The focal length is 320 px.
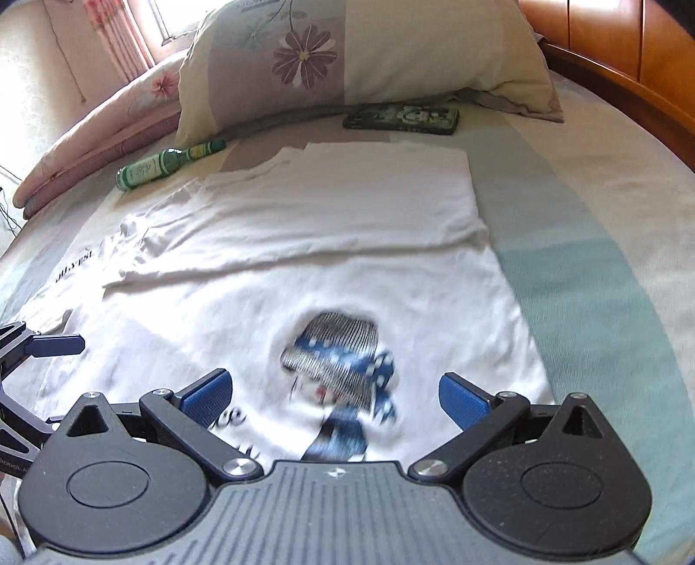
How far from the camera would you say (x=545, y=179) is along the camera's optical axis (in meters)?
0.259

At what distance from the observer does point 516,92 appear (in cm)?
34.9

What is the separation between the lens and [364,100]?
1.427 feet

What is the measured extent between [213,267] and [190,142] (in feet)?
1.281

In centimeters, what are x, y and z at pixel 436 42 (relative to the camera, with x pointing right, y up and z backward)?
(14.5, 36.7, -34.1)

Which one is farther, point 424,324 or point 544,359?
point 424,324

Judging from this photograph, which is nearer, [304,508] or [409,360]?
[304,508]

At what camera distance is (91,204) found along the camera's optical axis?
0.570 meters

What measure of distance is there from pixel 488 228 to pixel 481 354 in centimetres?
11.4

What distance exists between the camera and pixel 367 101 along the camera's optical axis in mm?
436

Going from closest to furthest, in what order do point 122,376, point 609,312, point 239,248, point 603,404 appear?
1. point 603,404
2. point 609,312
3. point 122,376
4. point 239,248

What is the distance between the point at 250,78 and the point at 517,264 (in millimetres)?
478

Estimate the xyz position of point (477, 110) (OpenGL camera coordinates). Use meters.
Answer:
(0.210, 0.279, -0.389)

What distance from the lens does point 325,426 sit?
0.565 feet

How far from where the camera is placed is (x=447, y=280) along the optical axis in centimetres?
21.1

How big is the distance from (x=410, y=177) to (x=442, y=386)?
0.747ft

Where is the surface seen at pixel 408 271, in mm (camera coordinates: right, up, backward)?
(51, 19, -223)

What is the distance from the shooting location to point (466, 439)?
67 millimetres

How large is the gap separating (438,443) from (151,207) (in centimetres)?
47.9

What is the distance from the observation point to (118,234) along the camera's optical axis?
0.409 m

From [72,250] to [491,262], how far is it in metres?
0.635

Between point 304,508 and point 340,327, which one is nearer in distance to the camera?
point 304,508

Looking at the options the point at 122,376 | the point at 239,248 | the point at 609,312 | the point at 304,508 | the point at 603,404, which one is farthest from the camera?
the point at 239,248
